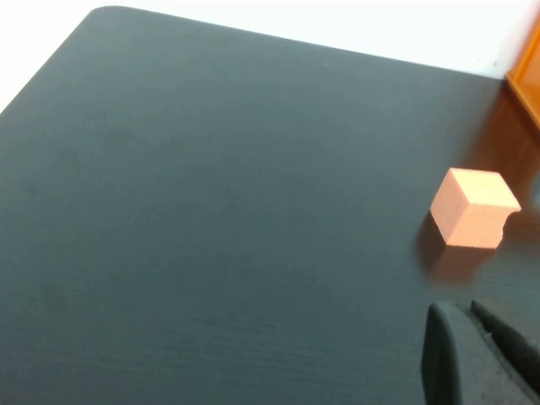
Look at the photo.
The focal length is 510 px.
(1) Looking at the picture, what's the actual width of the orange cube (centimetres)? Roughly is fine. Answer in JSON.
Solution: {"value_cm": 5}
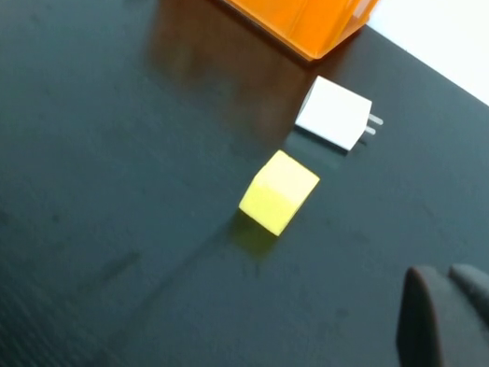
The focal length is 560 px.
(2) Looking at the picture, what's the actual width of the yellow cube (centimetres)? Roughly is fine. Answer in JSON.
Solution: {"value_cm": 4}
